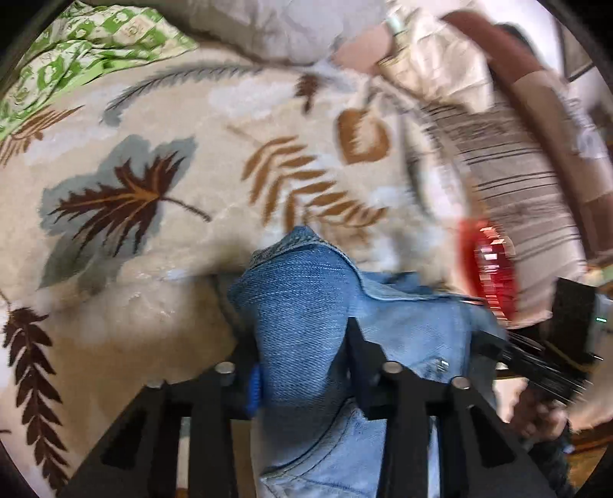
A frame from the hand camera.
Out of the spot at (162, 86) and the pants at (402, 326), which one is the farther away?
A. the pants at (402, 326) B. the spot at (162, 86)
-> B
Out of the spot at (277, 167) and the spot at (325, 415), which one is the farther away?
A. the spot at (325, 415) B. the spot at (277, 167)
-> B
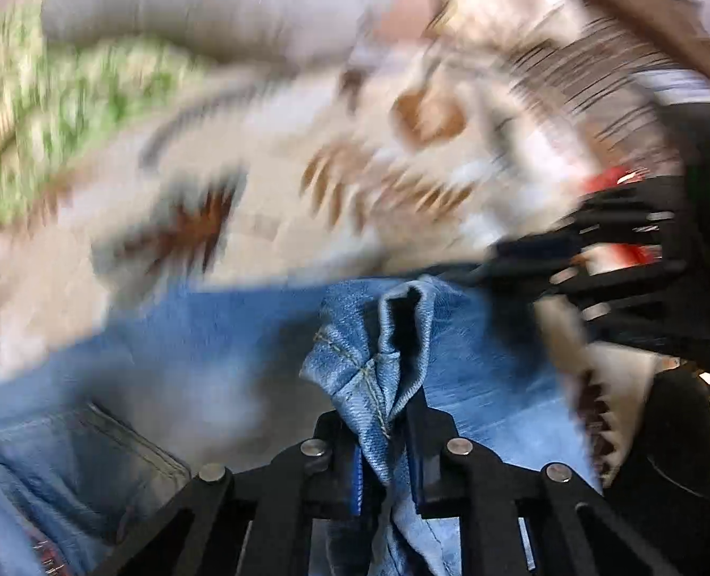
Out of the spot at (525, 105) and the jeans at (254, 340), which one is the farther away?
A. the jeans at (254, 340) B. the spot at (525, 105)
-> B
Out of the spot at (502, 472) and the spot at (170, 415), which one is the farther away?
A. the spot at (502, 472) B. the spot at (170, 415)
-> B
